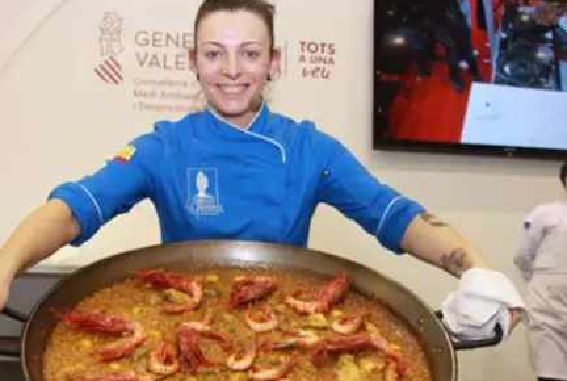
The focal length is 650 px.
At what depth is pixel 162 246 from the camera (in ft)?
4.53

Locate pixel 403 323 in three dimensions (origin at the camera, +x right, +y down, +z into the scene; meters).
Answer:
(0.24, 0.27, 1.31)

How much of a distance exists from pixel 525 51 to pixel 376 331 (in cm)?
362

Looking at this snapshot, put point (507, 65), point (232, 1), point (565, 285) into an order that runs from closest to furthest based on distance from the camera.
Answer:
point (232, 1) → point (565, 285) → point (507, 65)

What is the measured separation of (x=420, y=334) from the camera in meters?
1.25

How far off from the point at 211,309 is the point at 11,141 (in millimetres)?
2903

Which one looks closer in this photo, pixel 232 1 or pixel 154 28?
pixel 232 1

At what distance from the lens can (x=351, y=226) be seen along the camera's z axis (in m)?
4.08

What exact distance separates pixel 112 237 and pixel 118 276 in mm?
2542

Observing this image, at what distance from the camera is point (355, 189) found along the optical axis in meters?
1.54

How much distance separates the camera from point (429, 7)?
424 centimetres

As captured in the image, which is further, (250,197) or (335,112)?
(335,112)

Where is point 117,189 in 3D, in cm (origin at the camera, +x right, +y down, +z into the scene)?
(-36, 0, 137)

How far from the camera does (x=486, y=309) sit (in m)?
1.16

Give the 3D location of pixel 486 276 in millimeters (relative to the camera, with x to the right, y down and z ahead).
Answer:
(360, 154, 1181)

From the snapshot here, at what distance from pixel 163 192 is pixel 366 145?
2.88 m

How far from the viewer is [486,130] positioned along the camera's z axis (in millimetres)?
4327

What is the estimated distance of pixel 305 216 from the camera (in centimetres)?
155

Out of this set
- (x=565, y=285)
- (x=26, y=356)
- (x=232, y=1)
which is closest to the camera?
(x=26, y=356)

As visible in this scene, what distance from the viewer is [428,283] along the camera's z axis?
14.0 feet

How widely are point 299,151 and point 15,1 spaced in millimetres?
2972

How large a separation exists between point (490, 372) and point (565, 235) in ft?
3.76

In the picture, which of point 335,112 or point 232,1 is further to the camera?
point 335,112
